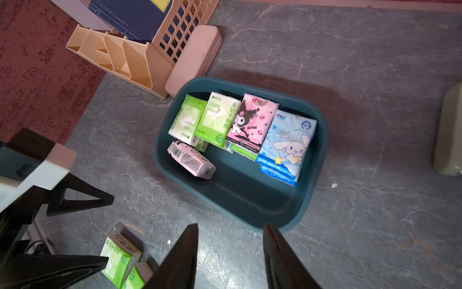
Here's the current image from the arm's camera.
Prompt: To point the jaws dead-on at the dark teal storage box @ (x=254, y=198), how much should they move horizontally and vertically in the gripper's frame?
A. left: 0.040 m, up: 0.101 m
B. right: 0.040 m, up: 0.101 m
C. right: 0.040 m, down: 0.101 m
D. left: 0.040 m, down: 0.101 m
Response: C.

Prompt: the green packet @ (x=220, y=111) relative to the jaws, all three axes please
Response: Left: 0.014 m, up: 0.014 m, forward: 0.181 m

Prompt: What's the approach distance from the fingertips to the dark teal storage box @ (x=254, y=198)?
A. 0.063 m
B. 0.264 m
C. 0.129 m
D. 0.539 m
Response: C.

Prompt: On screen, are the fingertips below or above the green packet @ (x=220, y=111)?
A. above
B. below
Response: B.

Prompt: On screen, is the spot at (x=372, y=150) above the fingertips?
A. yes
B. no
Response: A.

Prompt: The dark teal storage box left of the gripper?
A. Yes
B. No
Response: B.

